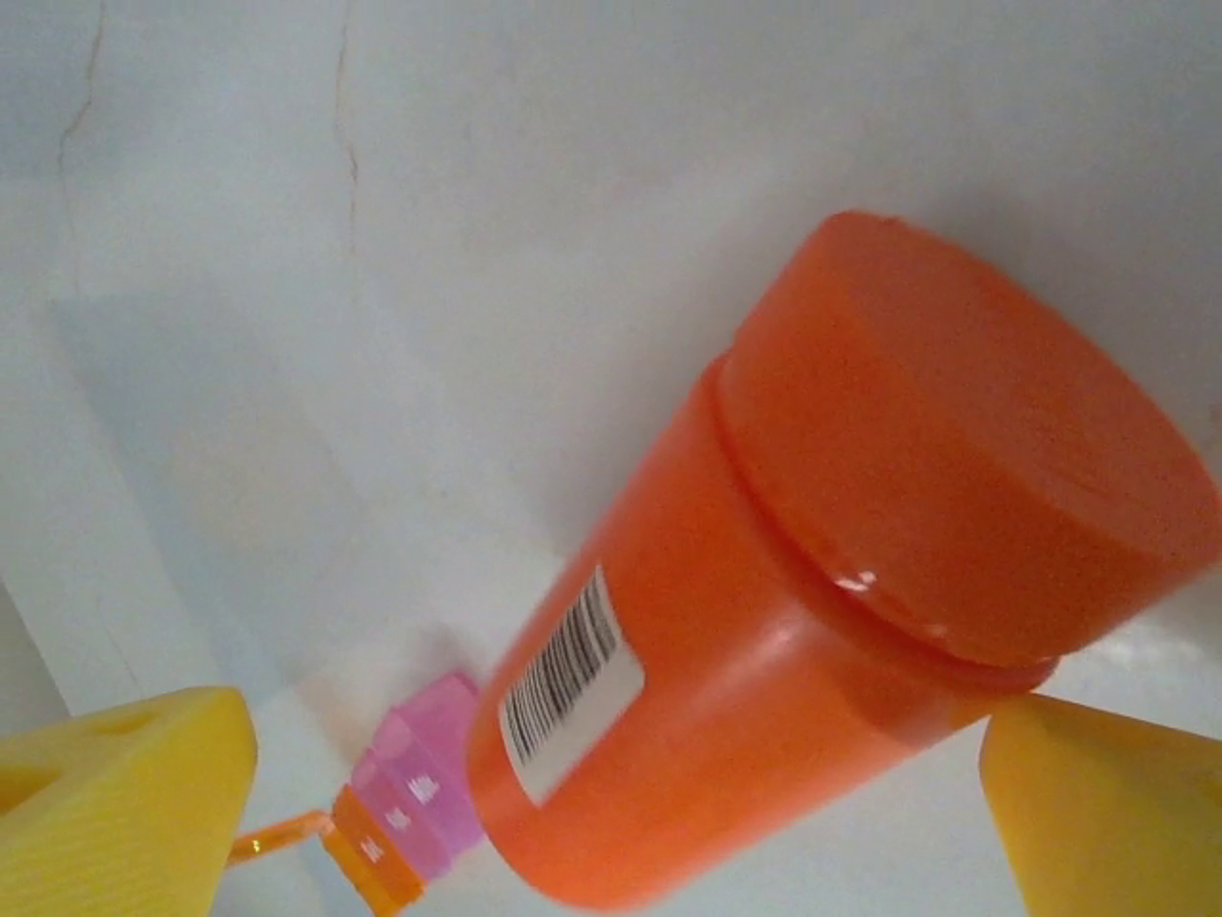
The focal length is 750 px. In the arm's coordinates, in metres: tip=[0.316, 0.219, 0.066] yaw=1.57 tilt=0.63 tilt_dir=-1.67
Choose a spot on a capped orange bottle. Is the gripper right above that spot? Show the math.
Capped orange bottle: pixel (821, 574)
Where the gripper would land: (618, 726)
Offset right in the image ≈ 0.022 m
Offset up in the image ≈ 0.029 m
Image right, in the arm's axes = (cos(yaw), sin(yaw)) = (cos(1.57), sin(1.57)) = (0.001, 1.000)
Image up, in the arm's axes = (-sin(yaw), cos(yaw)) = (-1.000, 0.001)
Move = offset right × image right + offset up × image up = 0.022 × (0.001, 1.000) + 0.029 × (-1.000, 0.001) = (-0.029, 0.022) m
Target = tip + move = (0.316, 0.219) + (-0.029, 0.022) = (0.287, 0.241) m
Length of the move = √((-0.029)² + 0.022²) = 0.036 m
Lined up (within 0.02 m)? 0.036 ≥ 0.02, so no
